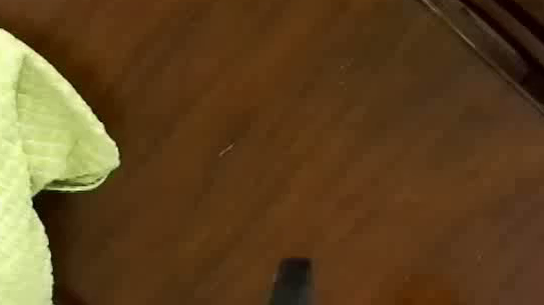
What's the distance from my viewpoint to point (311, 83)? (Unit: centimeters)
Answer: The depth is 57.3cm.
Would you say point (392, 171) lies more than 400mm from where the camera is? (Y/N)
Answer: Y
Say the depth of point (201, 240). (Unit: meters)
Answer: Around 0.614m.
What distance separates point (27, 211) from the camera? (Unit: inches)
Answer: About 21.2in from the camera.
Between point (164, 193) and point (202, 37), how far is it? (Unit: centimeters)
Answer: 12.8cm
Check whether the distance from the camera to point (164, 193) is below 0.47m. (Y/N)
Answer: N
